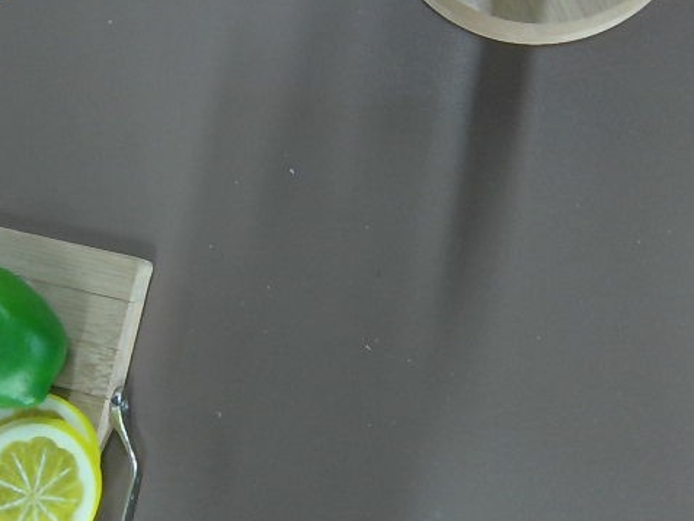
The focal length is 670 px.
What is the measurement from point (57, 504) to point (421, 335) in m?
0.173

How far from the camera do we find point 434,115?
0.323m

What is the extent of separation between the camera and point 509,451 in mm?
307

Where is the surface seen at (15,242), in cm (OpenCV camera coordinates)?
(-15.7, -0.9, 31.6)

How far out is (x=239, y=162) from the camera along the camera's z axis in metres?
0.328

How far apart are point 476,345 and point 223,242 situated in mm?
129

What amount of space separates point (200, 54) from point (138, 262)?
10.9 cm

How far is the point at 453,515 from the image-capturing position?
0.306m

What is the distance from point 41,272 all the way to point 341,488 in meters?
0.171

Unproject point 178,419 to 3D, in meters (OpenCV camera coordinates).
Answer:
(-0.080, 0.075, 0.319)

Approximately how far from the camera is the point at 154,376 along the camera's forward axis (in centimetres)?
32.1

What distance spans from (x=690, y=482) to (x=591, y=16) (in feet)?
0.705

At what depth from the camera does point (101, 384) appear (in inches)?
12.04

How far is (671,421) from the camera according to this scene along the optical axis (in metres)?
0.303

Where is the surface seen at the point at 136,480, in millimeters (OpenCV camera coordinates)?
(-98, 103, 316)

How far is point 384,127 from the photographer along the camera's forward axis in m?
0.324

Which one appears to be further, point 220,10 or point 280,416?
point 220,10

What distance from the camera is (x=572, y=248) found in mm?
313

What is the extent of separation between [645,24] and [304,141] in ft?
0.566

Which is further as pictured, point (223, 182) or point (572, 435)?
point (223, 182)

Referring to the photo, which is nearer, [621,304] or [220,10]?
[621,304]
